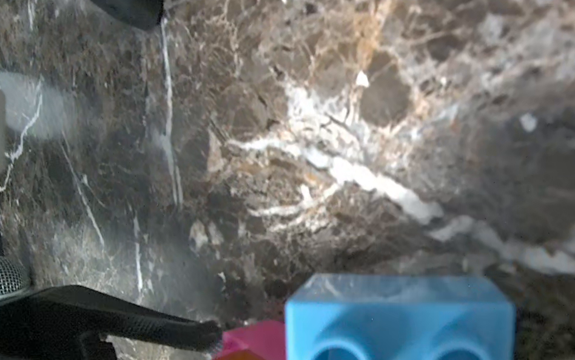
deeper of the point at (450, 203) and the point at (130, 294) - the point at (130, 294)
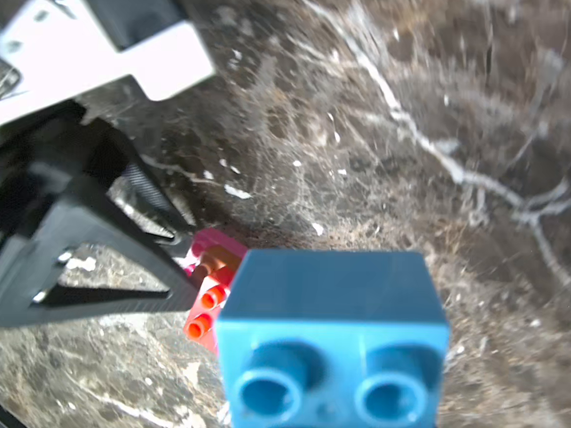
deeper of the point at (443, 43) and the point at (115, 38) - the point at (443, 43)
